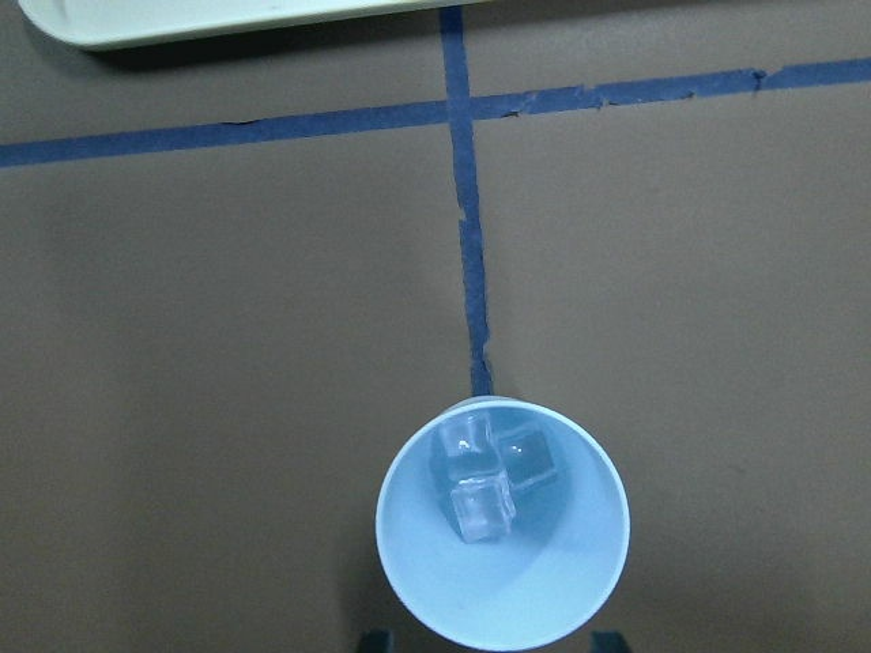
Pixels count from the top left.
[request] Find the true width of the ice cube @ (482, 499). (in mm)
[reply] about 24 mm
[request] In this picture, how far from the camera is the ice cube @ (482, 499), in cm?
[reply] about 26.2 cm
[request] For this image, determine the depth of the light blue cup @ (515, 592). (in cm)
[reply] about 22.0 cm
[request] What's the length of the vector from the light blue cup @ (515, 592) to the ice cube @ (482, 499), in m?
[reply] about 0.048 m
